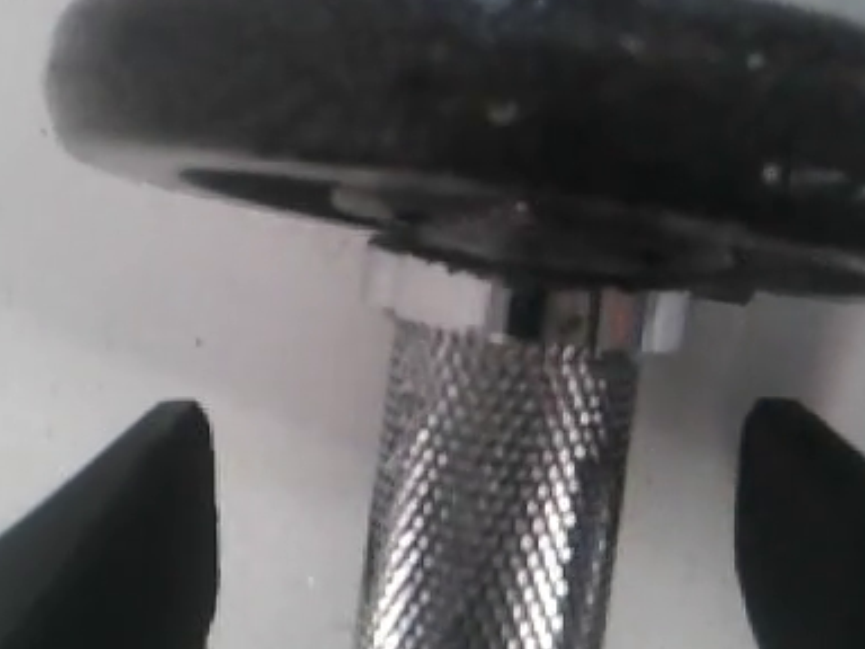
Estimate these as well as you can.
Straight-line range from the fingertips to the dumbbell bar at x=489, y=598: 2.0 centimetres.
